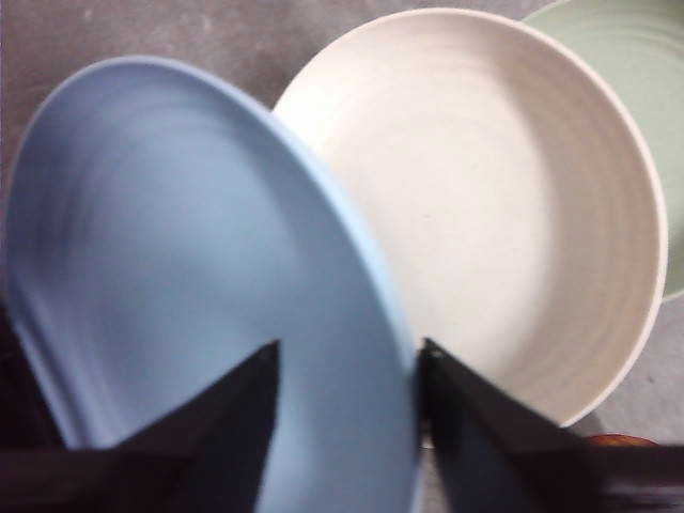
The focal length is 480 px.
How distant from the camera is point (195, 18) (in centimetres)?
33.9

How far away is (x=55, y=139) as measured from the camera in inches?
7.02

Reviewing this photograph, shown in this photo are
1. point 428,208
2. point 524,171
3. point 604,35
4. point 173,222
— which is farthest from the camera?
point 604,35

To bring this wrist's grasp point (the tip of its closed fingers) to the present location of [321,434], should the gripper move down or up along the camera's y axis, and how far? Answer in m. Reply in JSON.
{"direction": "down", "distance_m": 0.030}

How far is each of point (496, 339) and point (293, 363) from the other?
0.115 metres

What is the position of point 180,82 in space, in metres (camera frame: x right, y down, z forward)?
(-0.050, -0.051, 0.143)

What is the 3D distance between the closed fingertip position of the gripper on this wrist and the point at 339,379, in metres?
0.018

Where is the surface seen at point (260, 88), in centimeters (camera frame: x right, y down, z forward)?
(-6.3, -11.9, 34.4)

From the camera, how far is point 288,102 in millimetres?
240

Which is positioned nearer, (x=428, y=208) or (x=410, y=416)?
(x=410, y=416)

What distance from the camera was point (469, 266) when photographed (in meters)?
0.236

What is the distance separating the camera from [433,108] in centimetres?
22.4

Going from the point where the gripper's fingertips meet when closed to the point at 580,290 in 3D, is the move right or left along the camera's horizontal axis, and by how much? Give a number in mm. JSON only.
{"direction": "right", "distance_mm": 96}

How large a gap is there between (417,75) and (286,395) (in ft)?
0.490

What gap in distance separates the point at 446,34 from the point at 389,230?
96 mm

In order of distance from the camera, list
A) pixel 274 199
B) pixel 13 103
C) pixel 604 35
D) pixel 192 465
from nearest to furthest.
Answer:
pixel 192 465 < pixel 274 199 < pixel 13 103 < pixel 604 35

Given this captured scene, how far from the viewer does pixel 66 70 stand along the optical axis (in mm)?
293

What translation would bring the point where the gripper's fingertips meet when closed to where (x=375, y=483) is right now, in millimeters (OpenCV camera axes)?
(7, 37, 4)

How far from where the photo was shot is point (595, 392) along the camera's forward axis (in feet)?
0.635

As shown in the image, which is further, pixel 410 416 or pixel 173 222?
pixel 173 222

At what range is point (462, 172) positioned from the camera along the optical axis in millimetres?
228

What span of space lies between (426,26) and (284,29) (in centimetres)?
19.9

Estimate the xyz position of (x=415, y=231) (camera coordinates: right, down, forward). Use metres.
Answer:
(0.033, -0.013, 0.247)

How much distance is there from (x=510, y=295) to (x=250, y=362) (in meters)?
0.151

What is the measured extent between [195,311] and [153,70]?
8.4 centimetres

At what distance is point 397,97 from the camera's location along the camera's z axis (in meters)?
0.228

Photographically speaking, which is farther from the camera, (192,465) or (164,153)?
(164,153)
